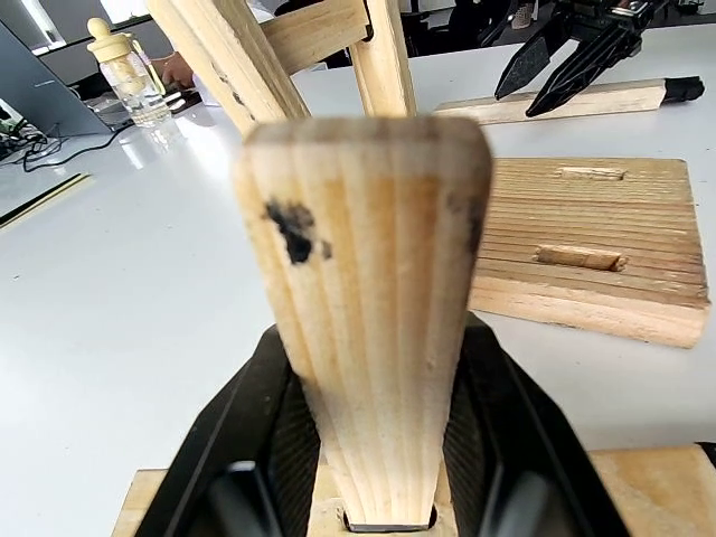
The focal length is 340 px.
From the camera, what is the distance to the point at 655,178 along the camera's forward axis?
195 millimetres

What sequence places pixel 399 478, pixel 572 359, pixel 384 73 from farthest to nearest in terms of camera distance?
pixel 384 73, pixel 572 359, pixel 399 478

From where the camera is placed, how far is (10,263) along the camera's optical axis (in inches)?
13.18

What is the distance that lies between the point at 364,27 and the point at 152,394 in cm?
25.9

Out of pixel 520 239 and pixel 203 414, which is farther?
pixel 520 239

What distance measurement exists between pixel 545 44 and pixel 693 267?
0.236 metres

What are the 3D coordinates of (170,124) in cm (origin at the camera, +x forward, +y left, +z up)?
(62.5, 36.1, 30.3)

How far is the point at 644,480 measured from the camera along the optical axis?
92mm

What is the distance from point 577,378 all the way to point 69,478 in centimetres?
23.8

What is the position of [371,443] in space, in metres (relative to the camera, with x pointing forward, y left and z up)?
(0.074, -0.001, -0.034)

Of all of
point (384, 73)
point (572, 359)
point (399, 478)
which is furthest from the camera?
point (384, 73)

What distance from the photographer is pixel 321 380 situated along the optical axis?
0.203 feet

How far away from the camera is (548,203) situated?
7.82 inches

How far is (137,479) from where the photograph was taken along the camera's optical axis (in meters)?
0.118

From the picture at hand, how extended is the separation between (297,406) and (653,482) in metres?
0.101

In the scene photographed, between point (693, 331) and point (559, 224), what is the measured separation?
75 millimetres

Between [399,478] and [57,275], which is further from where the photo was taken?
[57,275]

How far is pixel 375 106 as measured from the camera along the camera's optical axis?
0.259m

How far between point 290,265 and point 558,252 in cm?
16.5

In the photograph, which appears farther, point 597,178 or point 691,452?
point 597,178

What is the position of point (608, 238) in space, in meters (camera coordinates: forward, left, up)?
(0.170, -0.121, 0.025)

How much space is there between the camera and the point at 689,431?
125mm

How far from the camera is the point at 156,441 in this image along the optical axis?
0.164 meters
